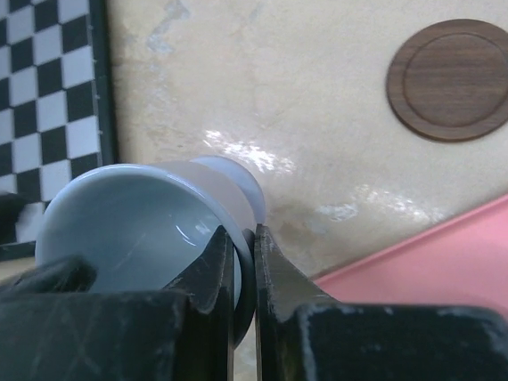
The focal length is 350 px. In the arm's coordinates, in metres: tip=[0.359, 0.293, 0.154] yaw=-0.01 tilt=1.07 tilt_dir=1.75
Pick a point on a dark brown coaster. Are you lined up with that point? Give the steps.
Dark brown coaster: at (456, 85)
Where the gripper would land if it went straight down: (303, 241)
Offset right in the picture: about 0.114 m
Offset up in the picture: about 0.107 m
Picture right, in the arm's axes = (cos(yaw), sin(yaw)) = (cos(-0.01), sin(-0.01)) = (1.000, -0.010)
Picture up, in the arm's axes = (-sin(yaw), cos(yaw)) = (0.010, 1.000)
Move = offset right * picture right + offset up * picture up = 0.114 * (1.000, -0.010) + 0.107 * (0.010, 1.000) = (0.115, 0.106) m
New position = tip + move = (0.359, 0.293) + (0.115, 0.106) = (0.474, 0.399) m
Length of the move = sqrt(0.115^2 + 0.106^2) = 0.156 m
Lined up (within 0.02 m)? 0.156 >= 0.02, so no
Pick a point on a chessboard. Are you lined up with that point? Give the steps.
Chessboard: at (36, 119)
Where the gripper would land if it went straight down: (303, 241)
Offset right in the picture: about -0.262 m
Offset up in the picture: about 0.121 m
Picture right, in the arm's axes = (cos(yaw), sin(yaw)) = (cos(-0.01), sin(-0.01)) = (1.000, -0.010)
Picture up, in the arm's axes = (-sin(yaw), cos(yaw)) = (0.010, 1.000)
Move = offset right * picture right + offset up * picture up = -0.262 * (1.000, -0.010) + 0.121 * (0.010, 1.000) = (-0.261, 0.124) m
New position = tip + move = (0.359, 0.293) + (-0.261, 0.124) = (0.098, 0.417) m
Length of the move = sqrt((-0.261)^2 + 0.124^2) = 0.289 m
Lined up (within 0.02 m)? 0.289 >= 0.02, so no
